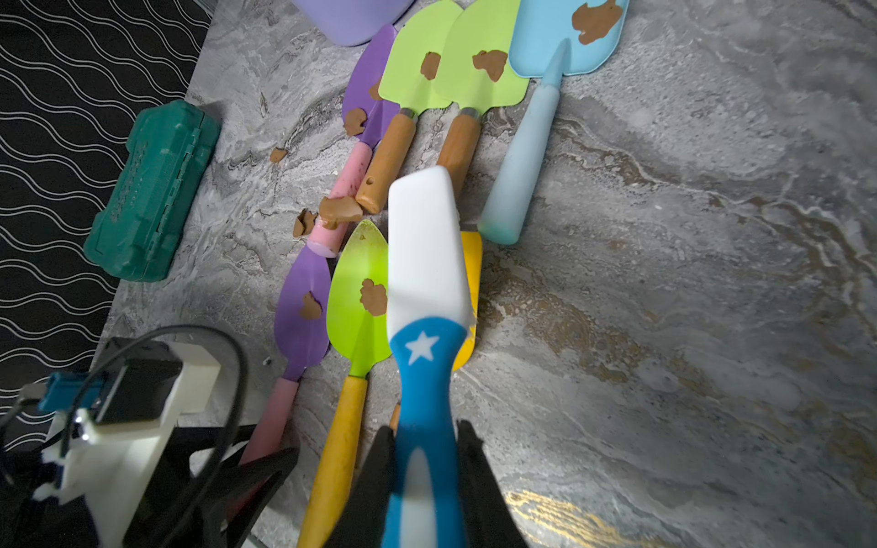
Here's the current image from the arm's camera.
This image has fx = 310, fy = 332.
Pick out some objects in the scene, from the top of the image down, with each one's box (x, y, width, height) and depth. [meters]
1. light blue garden shovel: [478, 0, 151, 245]; 0.218 m
2. purple garden trowel: [307, 25, 93, 233]; 0.296 m
3. brown clay piece: [472, 50, 35, 33]; 0.241 m
4. brown clay piece: [420, 52, 21, 28]; 0.274 m
5. green plastic case: [84, 100, 136, 182]; 0.413 m
6. brown clay piece: [344, 108, 23, 29]; 0.294 m
7. brown clay piece: [319, 196, 44, 34]; 0.237 m
8. brown clay piece: [293, 209, 24, 28]; 0.310 m
9. purple garden trowel: [240, 247, 91, 217]; 0.275 m
10. brown clay piece: [360, 279, 27, 38]; 0.243 m
11. brown clay piece: [299, 291, 23, 30]; 0.273 m

